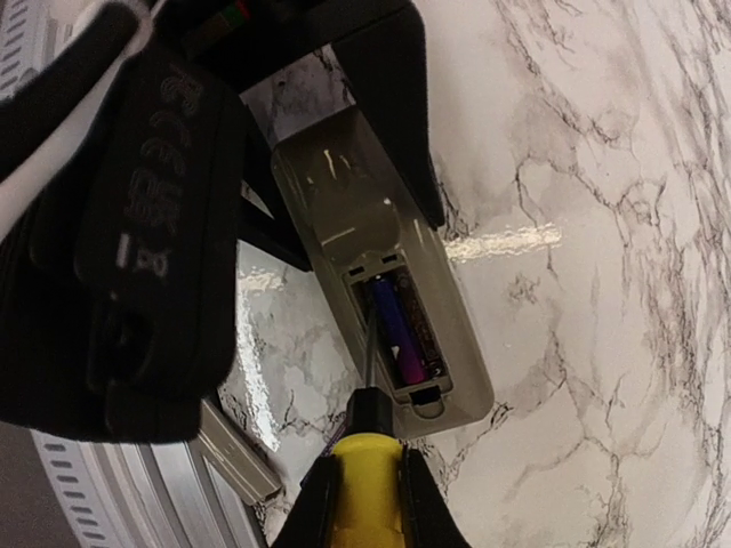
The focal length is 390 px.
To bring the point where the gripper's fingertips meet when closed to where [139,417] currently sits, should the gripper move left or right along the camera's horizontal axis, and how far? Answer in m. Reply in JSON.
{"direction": "left", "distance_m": 0.024}

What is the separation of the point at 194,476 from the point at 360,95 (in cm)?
18.5

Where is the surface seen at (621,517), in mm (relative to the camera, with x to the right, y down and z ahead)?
(173, 160, 181)

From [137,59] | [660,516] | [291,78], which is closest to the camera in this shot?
[137,59]

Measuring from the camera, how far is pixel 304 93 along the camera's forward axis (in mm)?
162

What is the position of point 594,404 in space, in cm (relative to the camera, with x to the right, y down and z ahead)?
(12.6, 7.1, 17.5)

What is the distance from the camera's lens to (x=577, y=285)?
0.562 ft

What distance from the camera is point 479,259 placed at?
0.169m

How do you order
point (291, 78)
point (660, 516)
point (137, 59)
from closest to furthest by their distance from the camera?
point (137, 59) → point (291, 78) → point (660, 516)

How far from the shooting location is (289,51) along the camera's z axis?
2.97 inches

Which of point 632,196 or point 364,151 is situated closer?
point 364,151

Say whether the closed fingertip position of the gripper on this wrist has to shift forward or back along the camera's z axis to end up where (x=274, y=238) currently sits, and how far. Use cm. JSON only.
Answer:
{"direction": "forward", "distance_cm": 4.2}

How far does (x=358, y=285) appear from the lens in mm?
143

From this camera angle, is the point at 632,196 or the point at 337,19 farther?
the point at 632,196

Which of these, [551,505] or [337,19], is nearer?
[337,19]

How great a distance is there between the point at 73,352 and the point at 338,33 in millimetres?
75

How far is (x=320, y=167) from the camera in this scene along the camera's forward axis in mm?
134

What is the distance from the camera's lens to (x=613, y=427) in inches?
6.94

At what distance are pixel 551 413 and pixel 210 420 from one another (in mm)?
165

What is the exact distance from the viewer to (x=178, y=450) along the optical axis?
167 mm

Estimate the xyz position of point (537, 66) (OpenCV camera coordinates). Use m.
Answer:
(0.091, -0.103, 0.166)

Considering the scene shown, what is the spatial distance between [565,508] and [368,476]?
17.8 centimetres

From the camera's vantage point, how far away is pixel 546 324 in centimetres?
17.1

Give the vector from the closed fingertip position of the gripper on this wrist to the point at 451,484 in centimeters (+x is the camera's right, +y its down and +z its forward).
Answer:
(4.5, 5.5, 8.0)

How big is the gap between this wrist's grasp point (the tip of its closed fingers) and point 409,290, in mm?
67

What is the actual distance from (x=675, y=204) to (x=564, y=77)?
3.85 inches

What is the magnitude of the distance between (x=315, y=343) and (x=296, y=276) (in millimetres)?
30
